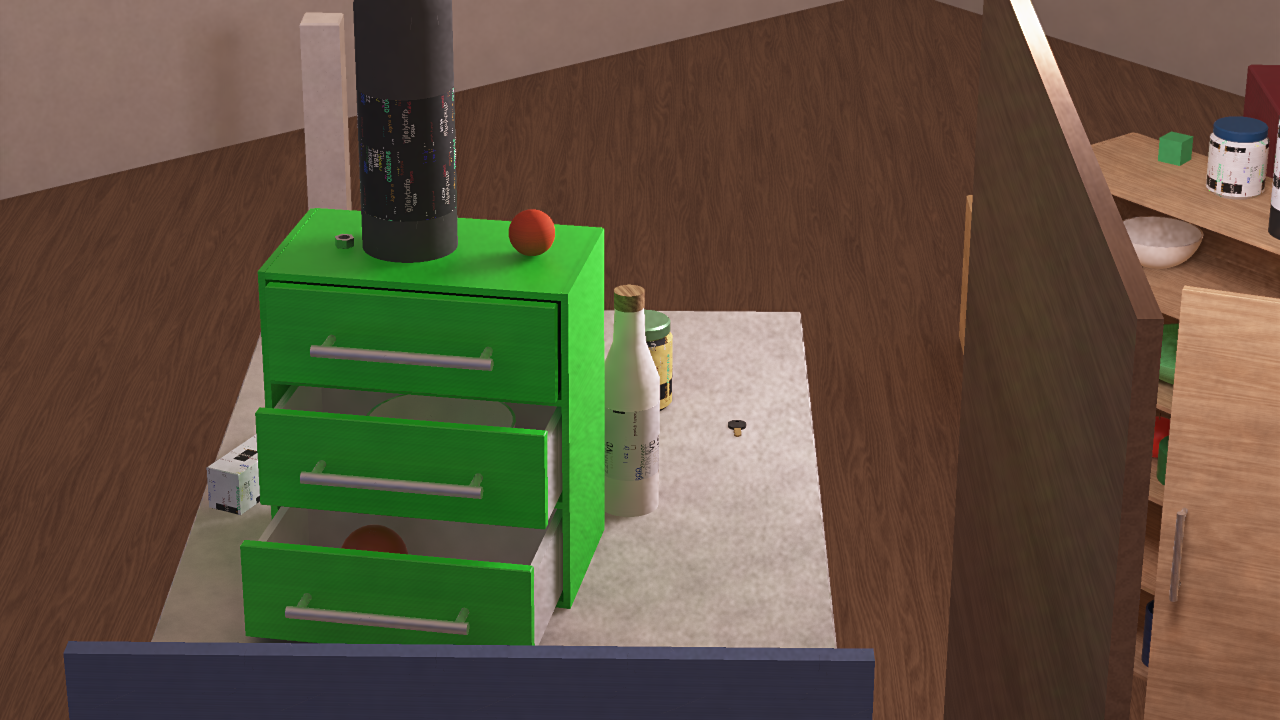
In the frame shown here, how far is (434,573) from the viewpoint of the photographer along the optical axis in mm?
2428

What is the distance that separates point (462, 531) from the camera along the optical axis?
2.601 m

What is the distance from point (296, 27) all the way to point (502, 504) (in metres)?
3.856

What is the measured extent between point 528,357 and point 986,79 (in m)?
0.825

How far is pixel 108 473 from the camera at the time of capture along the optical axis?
4.611 metres

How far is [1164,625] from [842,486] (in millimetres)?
1001

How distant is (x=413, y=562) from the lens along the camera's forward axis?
7.964 ft

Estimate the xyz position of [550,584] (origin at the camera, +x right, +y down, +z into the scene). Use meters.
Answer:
(-0.082, 0.206, 2.514)

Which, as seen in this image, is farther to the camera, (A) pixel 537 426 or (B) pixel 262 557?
(A) pixel 537 426

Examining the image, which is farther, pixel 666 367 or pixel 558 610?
pixel 666 367

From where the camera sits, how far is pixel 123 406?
485.9 centimetres

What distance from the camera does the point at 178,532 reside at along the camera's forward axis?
14.483 feet

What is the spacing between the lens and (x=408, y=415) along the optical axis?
2.601m

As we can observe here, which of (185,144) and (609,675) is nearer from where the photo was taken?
(609,675)

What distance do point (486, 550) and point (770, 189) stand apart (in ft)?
11.036

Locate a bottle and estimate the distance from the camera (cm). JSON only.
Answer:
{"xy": [630, 412], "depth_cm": 268.4}

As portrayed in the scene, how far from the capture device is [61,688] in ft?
13.003

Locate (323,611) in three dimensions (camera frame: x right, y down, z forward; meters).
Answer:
(-0.280, 0.222, 2.427)
